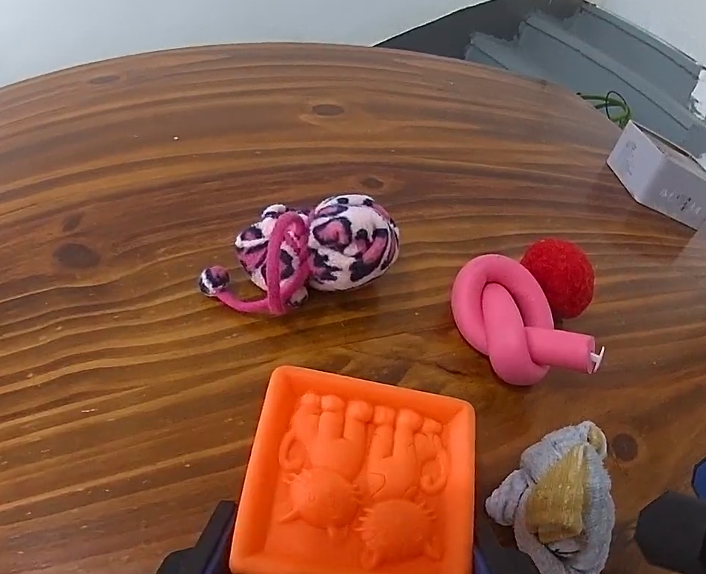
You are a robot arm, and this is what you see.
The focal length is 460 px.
Seen from the camera, the surface at (532,527) lies at a depth of 11.6 cm.
Of the two, the orange cube at (359,497) and the surface at (698,238), the farther is the surface at (698,238).
Of the surface at (402,557) and the surface at (77,176), the one with the larger depth is the surface at (77,176).
Comparing the surface at (664,342) with the surface at (169,486), the nearer to the camera is the surface at (169,486).
The picture puts the surface at (442,293) at a depth of 22.1 cm.
